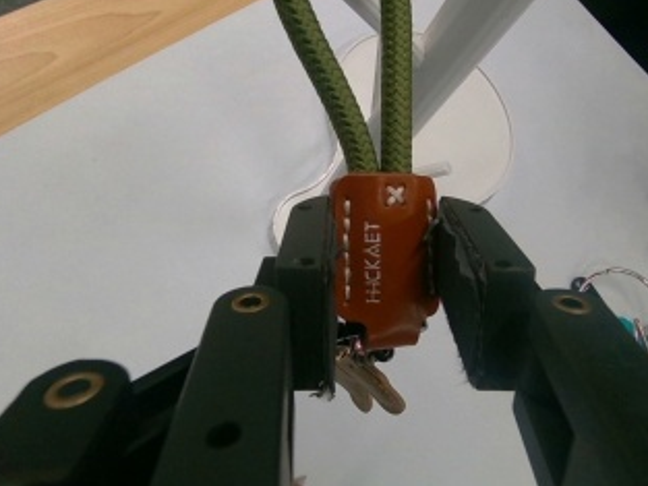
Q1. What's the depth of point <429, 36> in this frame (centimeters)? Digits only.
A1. 13.8

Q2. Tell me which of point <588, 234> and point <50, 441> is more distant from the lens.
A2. point <588, 234>

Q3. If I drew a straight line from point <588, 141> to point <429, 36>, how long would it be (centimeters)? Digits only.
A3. 37.3

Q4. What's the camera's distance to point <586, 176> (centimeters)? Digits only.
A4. 41.3

